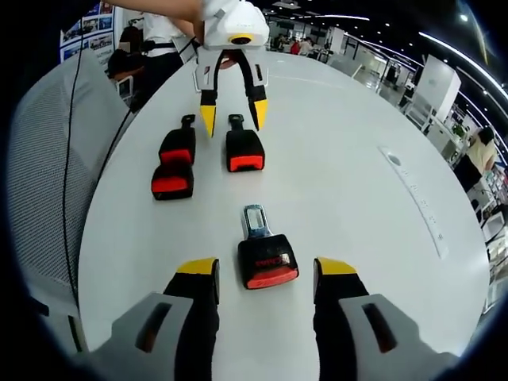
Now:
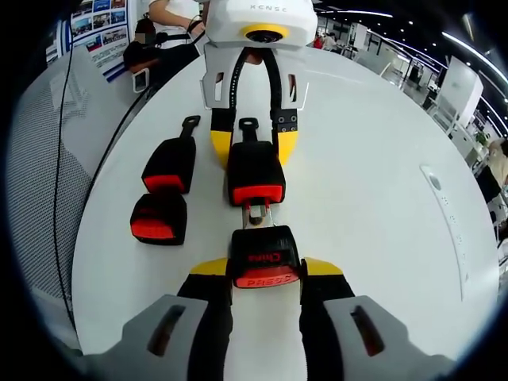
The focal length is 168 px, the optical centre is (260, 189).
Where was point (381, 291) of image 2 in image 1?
[349, 229]
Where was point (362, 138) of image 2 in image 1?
[325, 127]
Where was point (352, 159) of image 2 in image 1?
[315, 141]
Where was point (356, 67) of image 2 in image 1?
[329, 70]
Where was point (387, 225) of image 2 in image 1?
[347, 184]
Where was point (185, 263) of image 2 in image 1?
[193, 209]
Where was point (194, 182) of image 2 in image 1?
[196, 158]
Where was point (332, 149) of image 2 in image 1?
[299, 135]
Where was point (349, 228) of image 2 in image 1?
[314, 184]
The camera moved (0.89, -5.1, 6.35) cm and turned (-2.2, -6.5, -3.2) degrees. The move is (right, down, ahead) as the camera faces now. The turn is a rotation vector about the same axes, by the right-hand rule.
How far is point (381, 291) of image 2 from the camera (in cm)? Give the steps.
In image 1: (349, 229)
Lens distortion: too large to triangulate
Depth by eye ≈ 10.9 cm
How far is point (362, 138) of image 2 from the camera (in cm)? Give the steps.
In image 1: (325, 127)
Lens distortion: too large to triangulate
Depth by eye ≈ 24.9 cm
